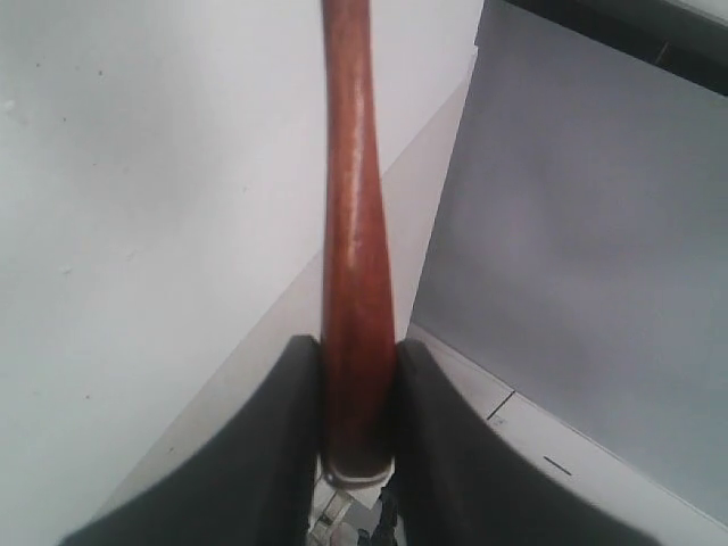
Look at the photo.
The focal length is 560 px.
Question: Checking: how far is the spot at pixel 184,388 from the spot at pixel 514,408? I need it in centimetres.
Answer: Approximately 150 centimetres.

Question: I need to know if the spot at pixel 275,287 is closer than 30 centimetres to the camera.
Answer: No

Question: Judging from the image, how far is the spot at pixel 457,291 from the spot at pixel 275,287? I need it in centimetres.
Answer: roughly 112 centimetres

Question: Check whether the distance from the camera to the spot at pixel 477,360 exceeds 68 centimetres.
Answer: Yes

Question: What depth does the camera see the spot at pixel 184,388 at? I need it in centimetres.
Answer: I'd say 41 centimetres.

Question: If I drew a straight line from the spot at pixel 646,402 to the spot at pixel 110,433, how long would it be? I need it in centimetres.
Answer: About 136 centimetres.

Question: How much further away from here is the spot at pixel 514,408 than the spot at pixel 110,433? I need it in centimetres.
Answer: Depth difference is 138 centimetres.

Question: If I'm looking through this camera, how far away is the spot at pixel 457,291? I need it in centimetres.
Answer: 154 centimetres, roughly.

